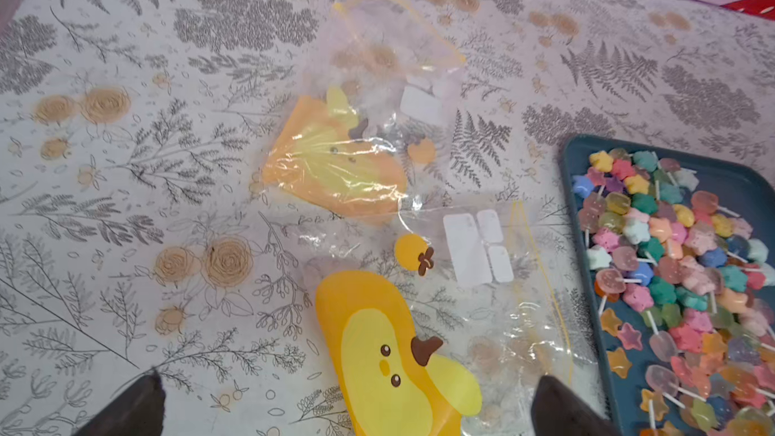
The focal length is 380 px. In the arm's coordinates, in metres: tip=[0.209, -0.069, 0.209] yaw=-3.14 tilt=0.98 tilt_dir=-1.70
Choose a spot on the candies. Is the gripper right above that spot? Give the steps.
Candies: at (691, 281)
Where the gripper would land: (300, 393)
Offset right in the picture ~ 0.334 m
Offset up in the picture ~ 0.078 m
Picture right, in the arm's axes = (cos(yaw), sin(yaw)) = (cos(-3.14), sin(-3.14)) = (-1.000, -0.002)
Picture up, in the arm's axes = (-sin(yaw), cos(yaw)) = (0.002, -1.000)
Move = offset right * picture right + offset up * picture up = 0.334 * (-1.000, -0.002) + 0.078 * (0.002, -1.000) = (-0.334, -0.079) m
Target = tip + move = (0.209, -0.069) + (-0.334, -0.079) = (-0.125, -0.148) m
Length of the move = sqrt((-0.334)**2 + (-0.079)**2) = 0.343 m
Lined up (within 0.02 m)? 0.343 >= 0.02, so no
